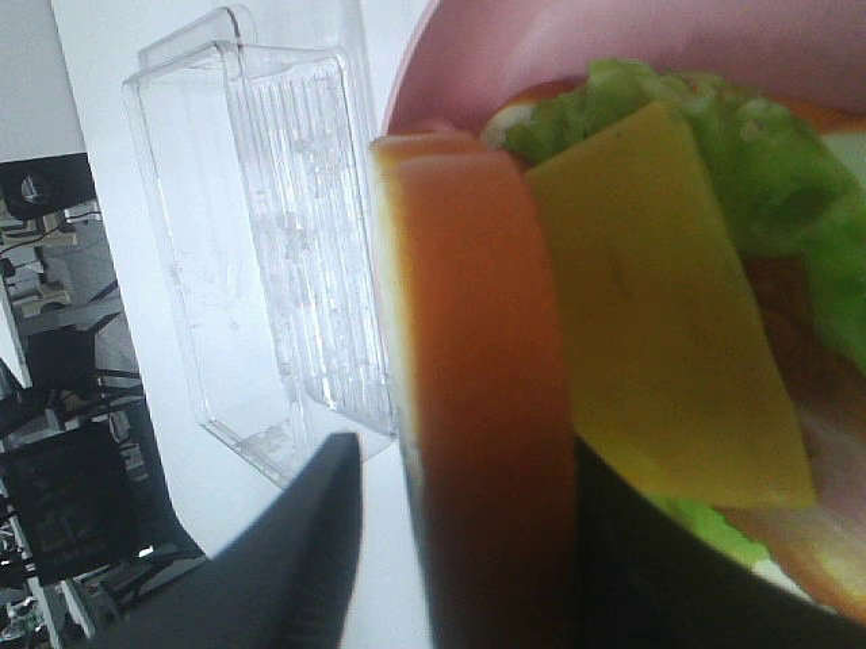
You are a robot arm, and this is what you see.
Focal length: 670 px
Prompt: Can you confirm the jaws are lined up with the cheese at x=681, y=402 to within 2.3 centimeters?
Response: No.

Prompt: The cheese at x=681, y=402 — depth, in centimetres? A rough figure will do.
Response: 14 centimeters.

